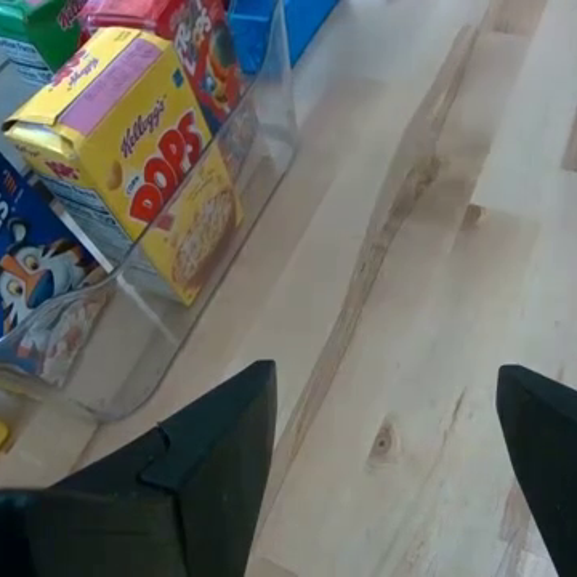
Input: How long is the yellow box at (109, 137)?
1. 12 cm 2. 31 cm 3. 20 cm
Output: 1.
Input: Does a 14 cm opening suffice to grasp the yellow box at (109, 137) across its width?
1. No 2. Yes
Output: 2.
